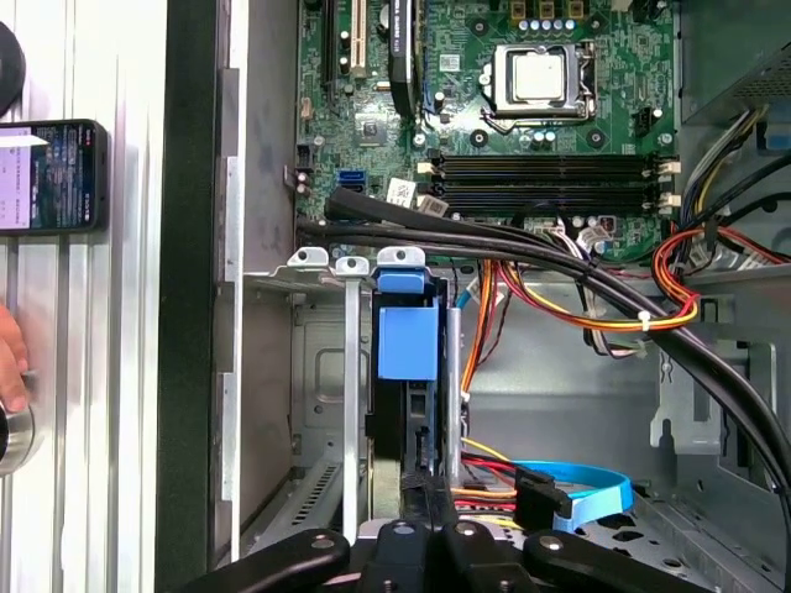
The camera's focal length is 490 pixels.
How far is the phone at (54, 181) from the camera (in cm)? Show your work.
Actual size ~ 8.0 cm
Edges: (54, 121), (54, 234)
Size in the image = 234 - 121 = 113 px
Depth = focal length * actual size / size in the image = 490 * 8.0 / 113 = 34.7 cm
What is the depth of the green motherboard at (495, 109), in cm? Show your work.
Actual size ~ 24.6 cm
Edges: (298, 109), (672, 109)
Size in the image = 672 - 298 = 374 px
Depth = focal length * actual size / size in the image = 490 * 24.6 / 374 = 32.2 cm
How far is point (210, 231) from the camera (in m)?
0.166
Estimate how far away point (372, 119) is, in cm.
32.4
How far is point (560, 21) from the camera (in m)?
0.314
